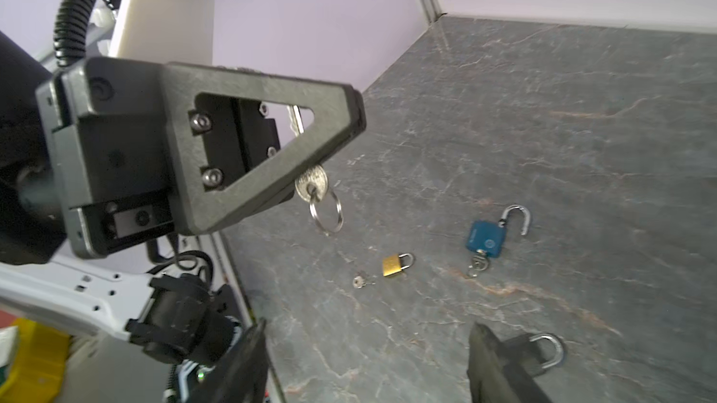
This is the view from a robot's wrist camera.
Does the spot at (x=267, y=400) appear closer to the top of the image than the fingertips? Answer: no
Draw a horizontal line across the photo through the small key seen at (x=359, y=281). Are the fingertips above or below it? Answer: below
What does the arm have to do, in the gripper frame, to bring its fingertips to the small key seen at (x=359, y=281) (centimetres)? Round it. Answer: left 1 cm, down 26 cm and forward 27 cm
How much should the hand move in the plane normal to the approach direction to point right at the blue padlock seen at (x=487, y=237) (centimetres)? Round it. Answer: right 15 cm and down 17 cm
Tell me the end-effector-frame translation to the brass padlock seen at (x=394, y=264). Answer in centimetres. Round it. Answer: right 4 cm, down 22 cm and forward 26 cm
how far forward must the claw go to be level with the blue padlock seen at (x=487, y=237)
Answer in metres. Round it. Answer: 0.24 m
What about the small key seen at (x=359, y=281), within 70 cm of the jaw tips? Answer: yes
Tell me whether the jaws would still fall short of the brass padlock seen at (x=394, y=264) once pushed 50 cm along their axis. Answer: no
